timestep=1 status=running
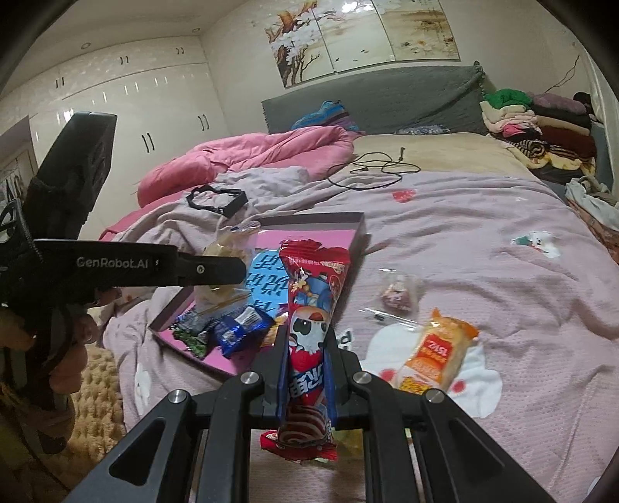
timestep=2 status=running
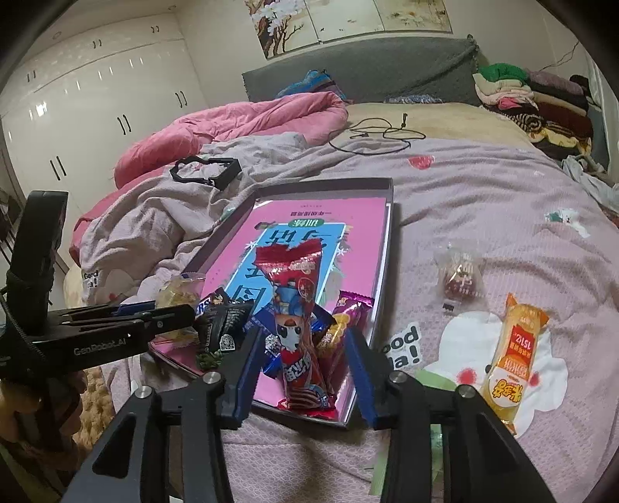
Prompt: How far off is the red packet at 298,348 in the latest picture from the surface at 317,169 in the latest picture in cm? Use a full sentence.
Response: The direct distance between the surface at 317,169 in the latest picture and the red packet at 298,348 in the latest picture works out to 41.6 centimetres.

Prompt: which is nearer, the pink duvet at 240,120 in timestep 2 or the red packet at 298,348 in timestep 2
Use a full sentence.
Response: Of the pink duvet at 240,120 in timestep 2 and the red packet at 298,348 in timestep 2, the shallower in depth is the red packet.

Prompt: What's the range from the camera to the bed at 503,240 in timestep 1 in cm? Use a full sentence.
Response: Measured from the camera, the bed at 503,240 in timestep 1 is 25.7 centimetres away.

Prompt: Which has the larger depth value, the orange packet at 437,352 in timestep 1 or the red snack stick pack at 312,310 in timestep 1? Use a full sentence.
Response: Comparing the orange packet at 437,352 in timestep 1 with the red snack stick pack at 312,310 in timestep 1, the object at greater depth is the orange packet.

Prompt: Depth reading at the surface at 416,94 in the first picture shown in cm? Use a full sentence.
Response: The surface at 416,94 in the first picture shown lies at roughly 137.6 centimetres from the camera.

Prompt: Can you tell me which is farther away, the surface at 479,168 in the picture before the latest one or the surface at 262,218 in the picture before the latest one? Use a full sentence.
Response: Between the surface at 479,168 in the picture before the latest one and the surface at 262,218 in the picture before the latest one, the more distant from the lens is the surface at 479,168 in the picture before the latest one.

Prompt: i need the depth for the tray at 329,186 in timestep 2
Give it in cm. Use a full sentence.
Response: From the look of it, the tray at 329,186 in timestep 2 is 34.2 centimetres from the camera.

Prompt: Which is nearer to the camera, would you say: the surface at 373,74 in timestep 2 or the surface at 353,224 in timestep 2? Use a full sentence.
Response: Of the surface at 373,74 in timestep 2 and the surface at 353,224 in timestep 2, the one in front from the camera's view is the surface at 353,224 in timestep 2.

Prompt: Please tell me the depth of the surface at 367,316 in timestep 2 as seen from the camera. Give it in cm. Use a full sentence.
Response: The distance between the lens and the surface at 367,316 in timestep 2 is 18.8 centimetres.

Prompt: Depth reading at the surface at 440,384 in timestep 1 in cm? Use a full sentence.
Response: The range from the camera to the surface at 440,384 in timestep 1 is 14.3 centimetres.

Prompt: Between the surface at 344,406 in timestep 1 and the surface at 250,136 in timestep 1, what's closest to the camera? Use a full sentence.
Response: Between the surface at 344,406 in timestep 1 and the surface at 250,136 in timestep 1, the lens is nearest to the surface at 344,406 in timestep 1.

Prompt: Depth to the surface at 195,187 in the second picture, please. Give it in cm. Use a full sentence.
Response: The range from the camera to the surface at 195,187 in the second picture is 39.3 centimetres.

